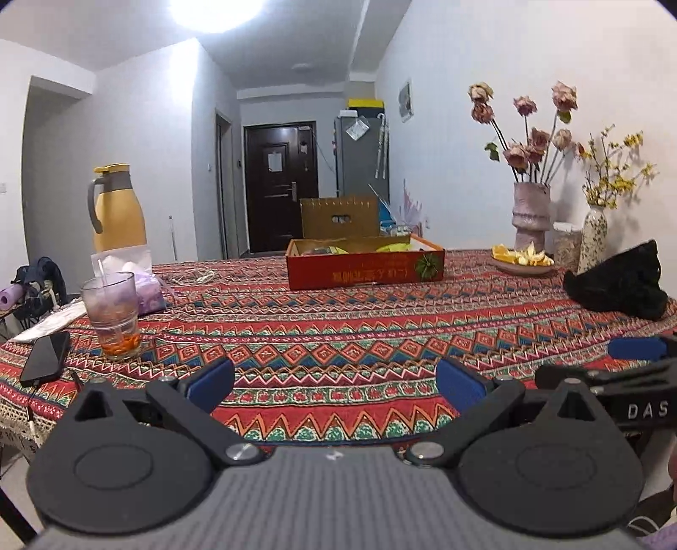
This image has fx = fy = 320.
Prompt: Give me the depth of the point at (x=337, y=160). Give it in m. Leave out the unit.
Response: 3.26

Prompt: Please tell me the depth of the point at (x=549, y=426) as seen from the camera. Give it in m. Leave out the unit.
Response: 0.06

Prompt: Give me the range from the camera to the point at (x=414, y=223). Give it in m. Leave out the unit.
Response: 2.53

Prompt: Based on this photo, what's the distance between the point at (x=414, y=223) and the point at (x=549, y=426)? Give it in m. Leave out the unit.
Response: 2.59

